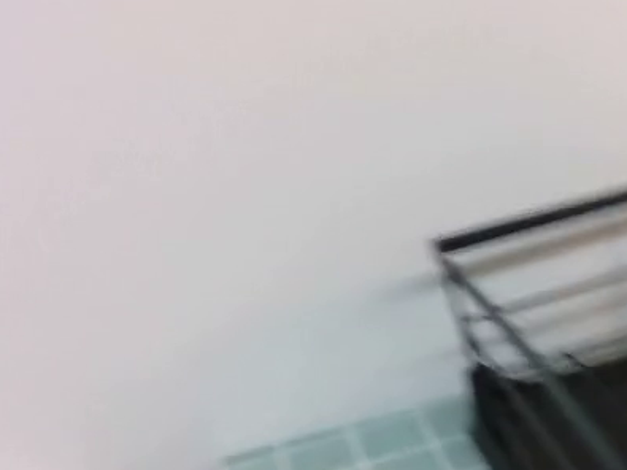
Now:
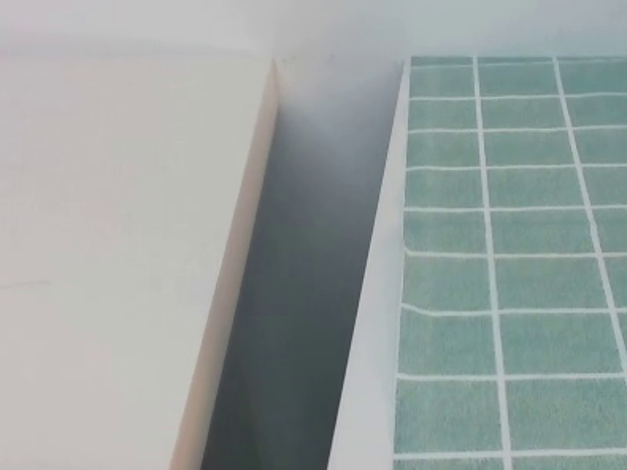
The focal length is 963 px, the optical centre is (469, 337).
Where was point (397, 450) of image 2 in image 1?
out of view
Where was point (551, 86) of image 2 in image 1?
[350, 458]
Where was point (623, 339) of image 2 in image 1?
out of view
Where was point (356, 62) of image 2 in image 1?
out of view
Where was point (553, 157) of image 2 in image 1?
out of view
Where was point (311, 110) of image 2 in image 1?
out of view
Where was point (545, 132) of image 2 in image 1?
out of view
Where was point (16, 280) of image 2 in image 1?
out of view
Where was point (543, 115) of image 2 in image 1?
out of view
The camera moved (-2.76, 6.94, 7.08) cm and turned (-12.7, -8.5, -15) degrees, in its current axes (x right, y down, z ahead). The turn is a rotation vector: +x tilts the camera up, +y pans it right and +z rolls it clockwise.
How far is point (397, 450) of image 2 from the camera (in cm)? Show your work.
Same point in image 1: out of view, so can't triangulate
Estimated depth ≈ 31.6 cm
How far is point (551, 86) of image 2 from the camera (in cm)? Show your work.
Same point in image 1: (350, 458)
Lens distortion: small
Without the rotation = (350, 458) rotated by (12.7, 8.5, 15) degrees = (493, 230)
Disparity in y = 230 - 86 = 144 px
Pixels from centre = 230 - 337 = -107 px
Depth = (focal length · move down - pixels from centre · move ahead) / disparity = (963 · 6.94 - (-107) · 7.08) / 144 = (6683.22 - (-757.56)) / 144 = 7440.78 / 144 = 51.7 cm
